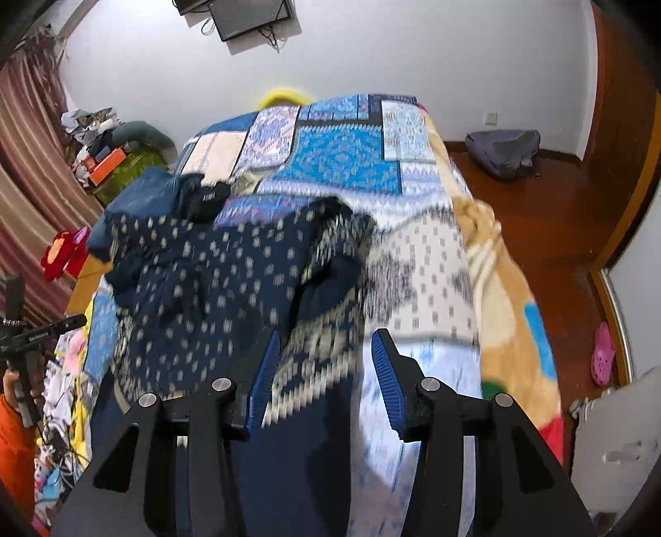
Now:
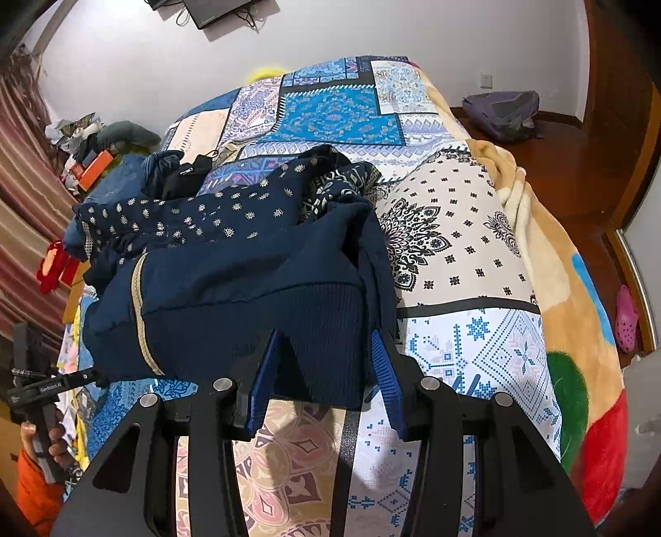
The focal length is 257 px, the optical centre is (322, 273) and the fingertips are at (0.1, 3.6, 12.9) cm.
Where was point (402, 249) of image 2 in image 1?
[383, 293]
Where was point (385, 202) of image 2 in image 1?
[376, 252]
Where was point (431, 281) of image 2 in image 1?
[399, 318]
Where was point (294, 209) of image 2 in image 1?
[303, 253]
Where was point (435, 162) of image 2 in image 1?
[421, 221]
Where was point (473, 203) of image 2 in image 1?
[442, 262]
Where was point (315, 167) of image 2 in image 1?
[323, 215]
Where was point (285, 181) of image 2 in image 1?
[297, 226]
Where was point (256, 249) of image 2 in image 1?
[271, 282]
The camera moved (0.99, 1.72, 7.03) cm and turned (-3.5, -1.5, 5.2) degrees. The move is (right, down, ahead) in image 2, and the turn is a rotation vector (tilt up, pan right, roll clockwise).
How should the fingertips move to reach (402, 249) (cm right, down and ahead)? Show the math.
Match in image 1: (383, 293)
Lens distortion: too large to triangulate
Estimated depth ≈ 17.9 cm
Right of the camera ≈ 5.8 cm
Down from the camera ≈ -1.8 cm
From the fingertips = (right, down, depth) − fingertips = (5.8, -1.8, 17.9) − (0.1, 3.6, 12.9) = (5.7, -5.4, 5.0) cm
Between the fingers? no
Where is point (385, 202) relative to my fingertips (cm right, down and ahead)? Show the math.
Match in image 1: (376, 252)
Lens distortion: too large to triangulate
Estimated depth ≈ 24.6 cm
Right of the camera ≈ 6.3 cm
Down from the camera ≈ -7.2 cm
From the fingertips = (right, down, depth) − fingertips = (6.3, -7.2, 24.6) − (0.1, 3.6, 12.9) = (6.2, -10.8, 11.7) cm
Between the fingers? no
